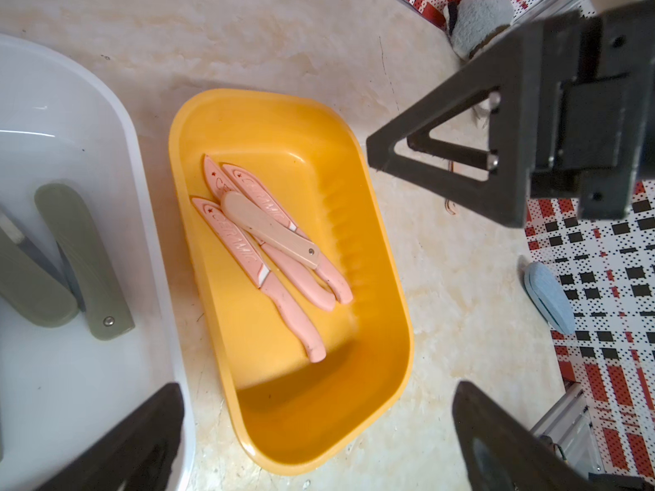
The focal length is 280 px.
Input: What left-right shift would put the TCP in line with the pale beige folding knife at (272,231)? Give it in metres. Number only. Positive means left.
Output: +0.039
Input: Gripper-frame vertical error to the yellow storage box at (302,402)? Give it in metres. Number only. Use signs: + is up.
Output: -0.138
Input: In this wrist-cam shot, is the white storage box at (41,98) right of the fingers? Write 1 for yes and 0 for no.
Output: 0
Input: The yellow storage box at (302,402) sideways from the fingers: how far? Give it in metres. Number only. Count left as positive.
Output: +0.011
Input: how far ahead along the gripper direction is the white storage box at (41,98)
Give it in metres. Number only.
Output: 0.117
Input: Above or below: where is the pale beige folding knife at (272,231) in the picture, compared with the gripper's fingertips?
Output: above
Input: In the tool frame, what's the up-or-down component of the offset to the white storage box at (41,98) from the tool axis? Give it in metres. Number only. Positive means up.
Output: +0.082
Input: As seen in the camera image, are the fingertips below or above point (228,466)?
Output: above
